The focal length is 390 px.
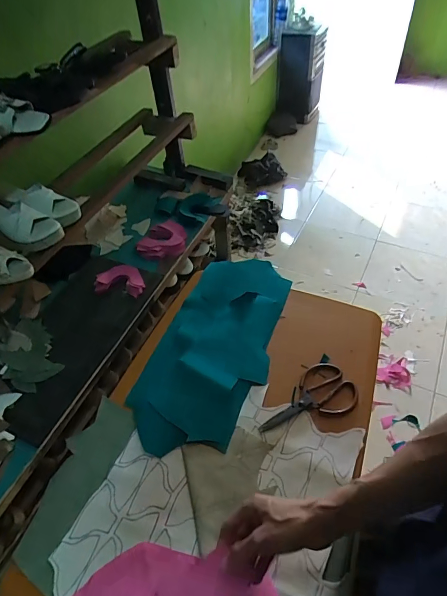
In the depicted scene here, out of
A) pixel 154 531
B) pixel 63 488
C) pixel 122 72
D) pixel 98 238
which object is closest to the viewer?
pixel 154 531

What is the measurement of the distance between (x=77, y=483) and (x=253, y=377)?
37.1cm

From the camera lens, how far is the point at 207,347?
0.819m

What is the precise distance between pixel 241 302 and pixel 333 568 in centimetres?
52.5

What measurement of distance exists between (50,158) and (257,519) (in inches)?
60.27

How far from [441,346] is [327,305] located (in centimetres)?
102.2

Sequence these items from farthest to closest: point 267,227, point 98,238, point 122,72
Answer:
point 267,227
point 98,238
point 122,72

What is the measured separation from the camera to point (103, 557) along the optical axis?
23.66 inches

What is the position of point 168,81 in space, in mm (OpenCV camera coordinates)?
(-192, -755, 1352)

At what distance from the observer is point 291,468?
657 millimetres

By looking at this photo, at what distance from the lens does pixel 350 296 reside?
178.6 centimetres

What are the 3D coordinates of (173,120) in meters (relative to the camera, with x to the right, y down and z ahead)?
(-0.173, -0.618, 1.350)

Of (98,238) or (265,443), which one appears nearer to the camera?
(265,443)

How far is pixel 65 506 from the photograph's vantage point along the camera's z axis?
26.01 inches

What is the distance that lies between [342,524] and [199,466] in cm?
31.2

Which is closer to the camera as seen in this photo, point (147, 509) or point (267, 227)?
point (147, 509)

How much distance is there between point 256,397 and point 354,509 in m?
0.346

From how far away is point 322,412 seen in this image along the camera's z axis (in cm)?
71.2

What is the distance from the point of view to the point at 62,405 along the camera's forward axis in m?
1.003

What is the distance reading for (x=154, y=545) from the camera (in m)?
0.595

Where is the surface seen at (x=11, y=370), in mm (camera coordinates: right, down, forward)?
(-497, 170, 910)

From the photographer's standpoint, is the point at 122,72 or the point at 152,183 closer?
the point at 122,72

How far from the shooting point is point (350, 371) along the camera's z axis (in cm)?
76.3
